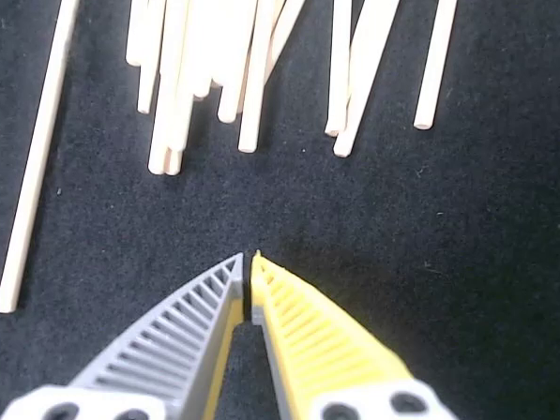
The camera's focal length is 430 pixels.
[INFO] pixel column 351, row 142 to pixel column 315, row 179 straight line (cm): 2
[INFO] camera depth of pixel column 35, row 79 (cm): 16
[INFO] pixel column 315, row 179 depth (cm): 15
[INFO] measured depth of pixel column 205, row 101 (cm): 15
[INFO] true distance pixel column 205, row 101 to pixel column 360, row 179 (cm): 6
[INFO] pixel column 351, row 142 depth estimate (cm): 15
